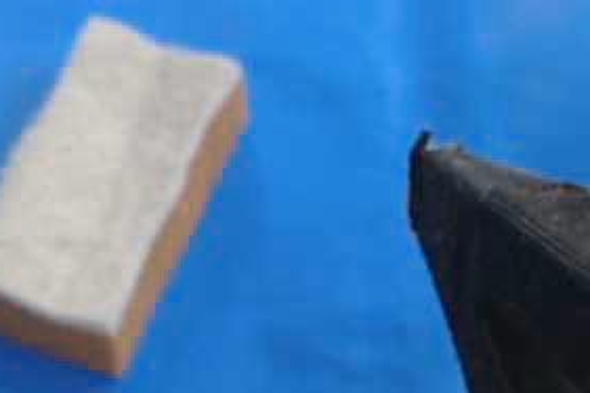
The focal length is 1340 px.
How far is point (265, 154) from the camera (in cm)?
44.7
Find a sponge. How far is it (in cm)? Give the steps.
Pixel: (99, 190)
Opposite edges: (23, 344), (169, 46)
Span in the image = √((169 - 23)² + (344 - 46)²) = 332 px
True span ≈ 10.8 cm
Distance from the camera = focal length · true span / span in the image = 1340 · 10.8 / 332 = 43.6 cm
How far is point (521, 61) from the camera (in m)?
0.470
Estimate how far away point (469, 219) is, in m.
0.142
